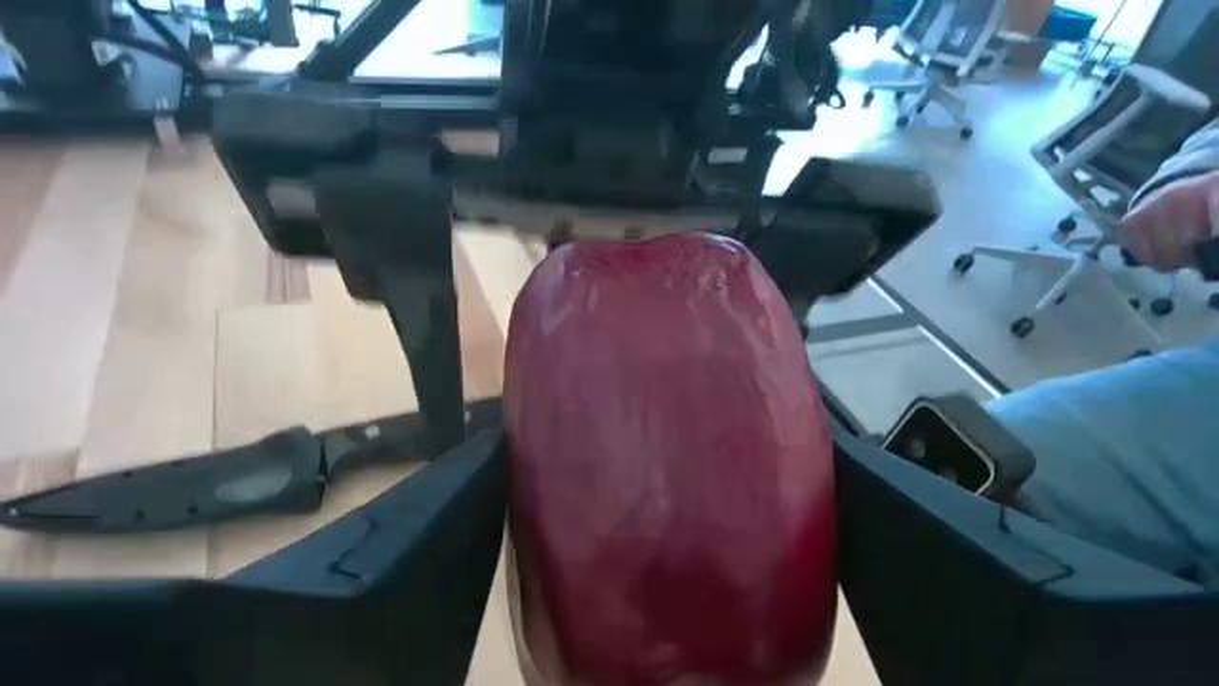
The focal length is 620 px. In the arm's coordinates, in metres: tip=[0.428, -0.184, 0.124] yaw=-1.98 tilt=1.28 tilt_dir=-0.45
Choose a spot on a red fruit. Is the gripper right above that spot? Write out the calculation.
Red fruit: pixel (665, 458)
Where the gripper would land: (670, 457)
Gap right in the image ≈ -0.006 m
Gap up in the image ≈ -0.020 m
Image right, in the arm's axes = (cos(yaw), sin(yaw)) = (cos(-1.98), sin(-1.98)) = (-0.398, -0.917)
Image up, in the arm's axes = (-sin(yaw), cos(yaw)) = (0.917, -0.398)
Move = gap right * image right + gap up * image up = -0.006 * (-0.398, -0.917) + (-0.020) * (0.917, -0.398) = (-0.016, 0.013) m
Target = tip + move = (0.428, -0.184) + (-0.016, 0.013) = (0.412, -0.171) m
Length of the move = sqrt((-0.016)^2 + 0.013^2) = 0.021 m
Lined up (within 0.02 m)? 0.021 >= 0.02, so no
